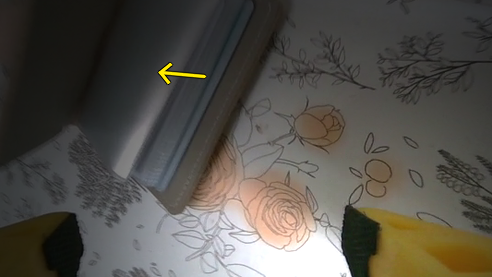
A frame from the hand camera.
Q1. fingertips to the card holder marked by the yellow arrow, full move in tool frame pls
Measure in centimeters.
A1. 2.2 cm to the left, 1.0 cm up and 8.0 cm forward

